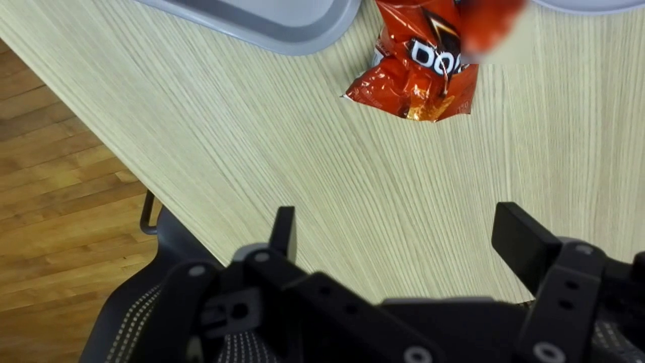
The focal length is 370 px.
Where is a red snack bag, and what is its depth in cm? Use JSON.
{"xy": [417, 84], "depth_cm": 30.4}
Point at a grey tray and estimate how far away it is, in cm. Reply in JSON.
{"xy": [292, 26], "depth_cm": 32.2}
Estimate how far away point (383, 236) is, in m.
0.498
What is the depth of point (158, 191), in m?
0.444
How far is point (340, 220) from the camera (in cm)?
47.9
